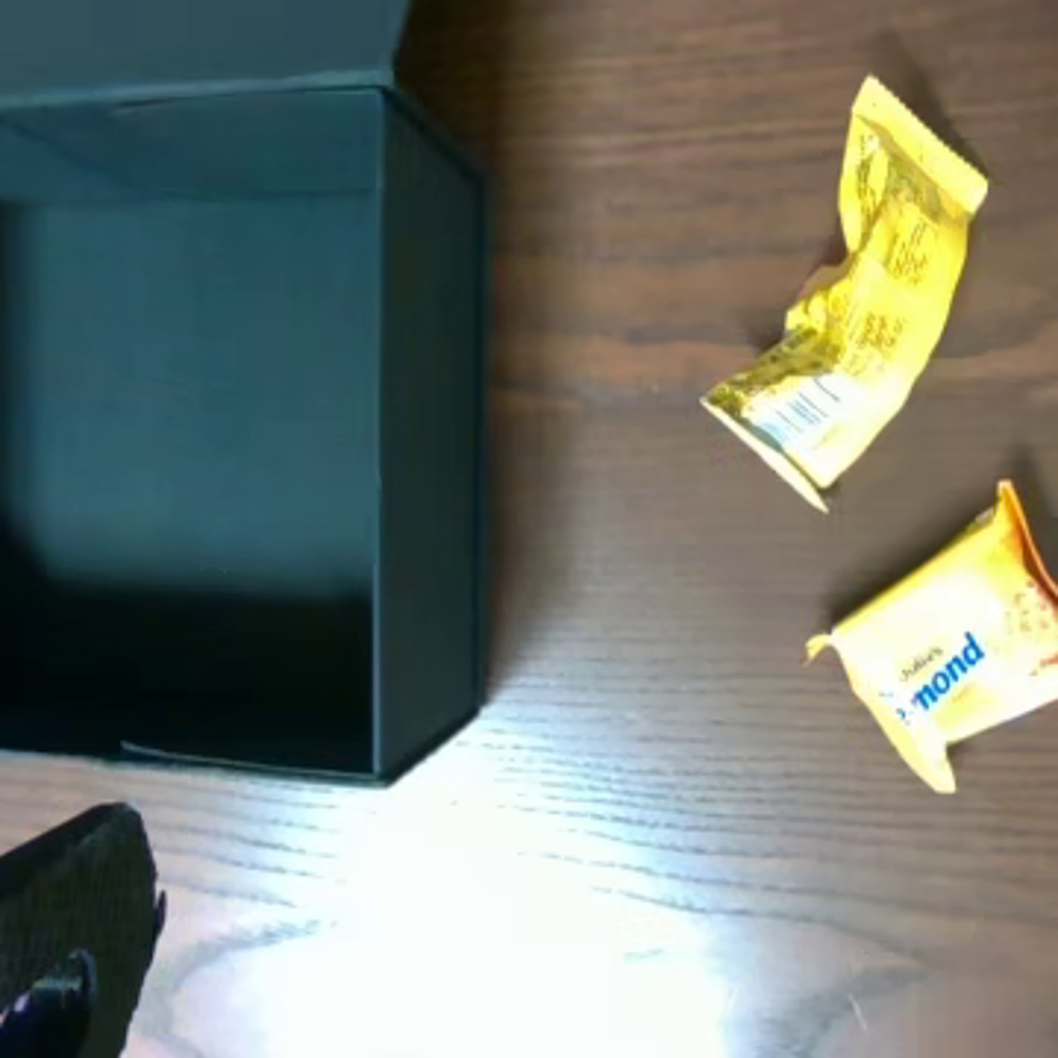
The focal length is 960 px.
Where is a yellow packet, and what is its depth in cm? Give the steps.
Pixel: (818, 398)
Endpoints: (771, 466), (938, 139)
Apparent size = sqrt((938 - 771)^2 + (466 - 139)^2) = 367 px
Actual size ≈ 10.7 cm
Depth = focal length * actual size / apparent size = 960 * 10.7 / 367 = 28.0 cm
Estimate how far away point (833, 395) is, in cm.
26.3
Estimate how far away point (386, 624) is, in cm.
24.6
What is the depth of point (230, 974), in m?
0.348
